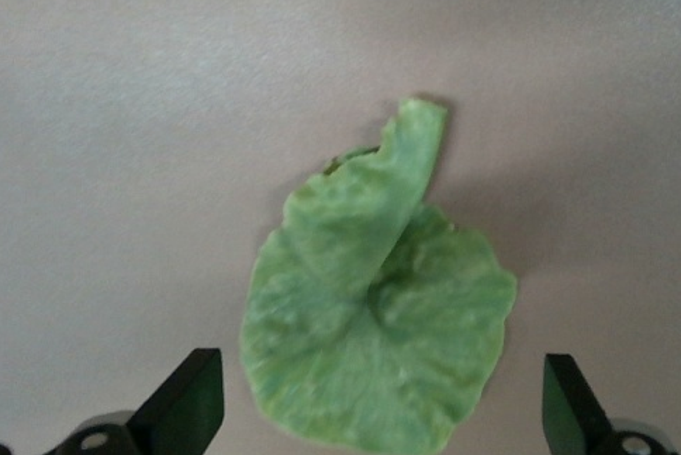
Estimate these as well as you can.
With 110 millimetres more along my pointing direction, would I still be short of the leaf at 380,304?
No.
